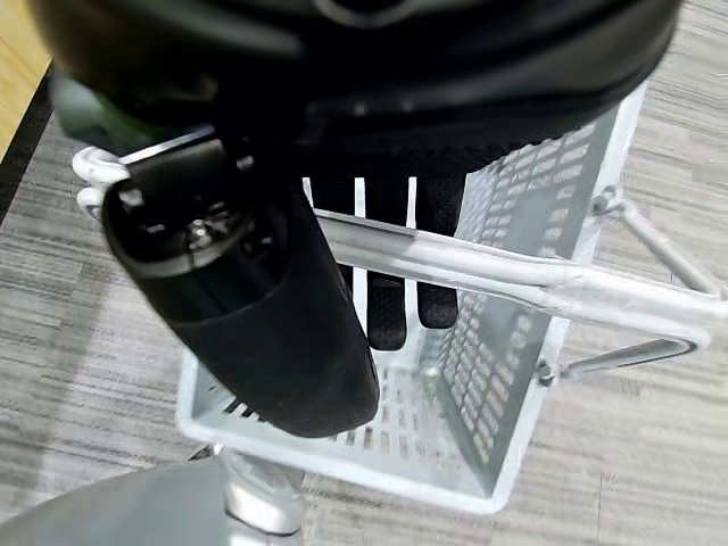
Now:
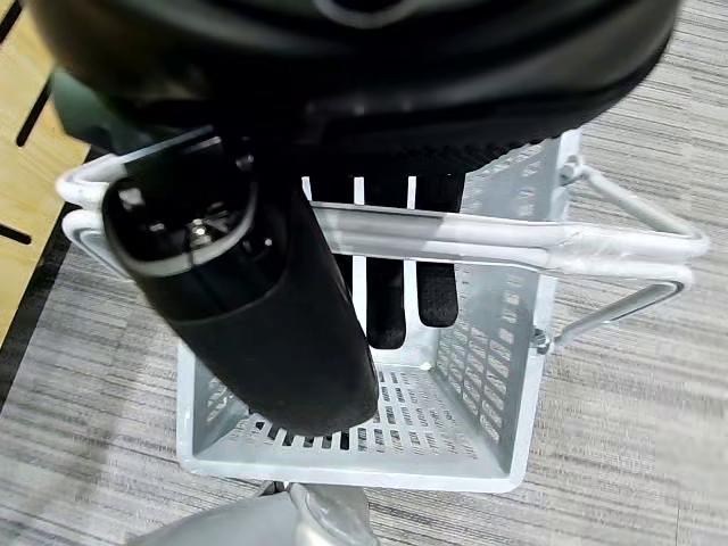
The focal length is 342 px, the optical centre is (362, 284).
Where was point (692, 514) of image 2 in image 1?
[616, 496]
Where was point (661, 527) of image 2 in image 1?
[589, 509]
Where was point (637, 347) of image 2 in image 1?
[567, 345]
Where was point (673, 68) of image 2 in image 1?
hidden
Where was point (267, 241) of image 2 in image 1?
on the gripper
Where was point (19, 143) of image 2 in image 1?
out of view
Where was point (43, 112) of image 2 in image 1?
out of view
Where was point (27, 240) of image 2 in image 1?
out of view
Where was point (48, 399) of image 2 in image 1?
out of view
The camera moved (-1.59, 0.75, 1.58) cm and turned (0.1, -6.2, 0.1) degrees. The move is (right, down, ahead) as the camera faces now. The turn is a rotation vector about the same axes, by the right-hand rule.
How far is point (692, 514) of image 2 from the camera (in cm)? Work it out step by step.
Same point in image 1: (616, 496)
Lens distortion: too large to triangulate
Depth by eye ≈ 53.6 cm
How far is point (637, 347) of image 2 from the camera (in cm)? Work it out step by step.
Same point in image 1: (567, 345)
Lens distortion: small
Corrected for the turn = (567, 345) rotated by (-0.1, 6.2, -0.1) degrees = (621, 350)
Disparity in x = 621 - 637 = -16 px
Pixels from centre = 621 - 362 = 259 px
Depth = (focal length · move right - pixels from centre · move ahead) / disparity = (342 · (-1.59) - 259 · 1.58) / (-16) = (-543.78 - 409.22) / (-16) = -953 / (-16) = 59.6 cm
